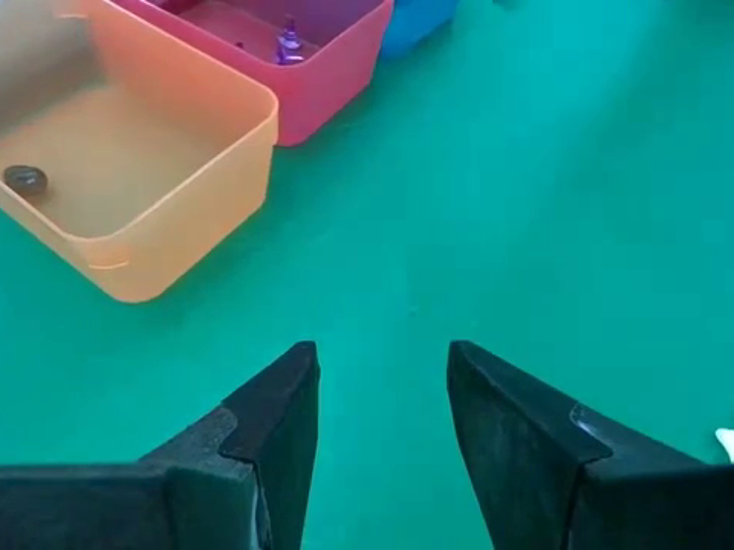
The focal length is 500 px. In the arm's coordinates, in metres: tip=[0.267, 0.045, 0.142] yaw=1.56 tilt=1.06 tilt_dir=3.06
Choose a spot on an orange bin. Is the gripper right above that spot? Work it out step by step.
Orange bin: at (89, 153)
Going straight down, the gripper lands at: (321, 528)
Error right in the picture ≈ -0.157 m
Error up in the picture ≈ 0.212 m
Picture right, in the arm's axes = (cos(yaw), sin(yaw)) = (cos(1.56), sin(1.56)) = (0.011, 1.000)
Picture up, in the arm's axes = (-sin(yaw), cos(yaw)) = (-1.000, 0.011)
Move = error right × picture right + error up × picture up = -0.157 × (0.011, 1.000) + 0.212 × (-1.000, 0.011) = (-0.214, -0.155) m
Target = tip + move = (0.267, 0.045) + (-0.214, -0.155) = (0.053, -0.110) m
Length of the move = √((-0.214)² + (-0.155)²) = 0.264 m
Lined up (within 0.02 m)? 0.264 ≥ 0.02, so no
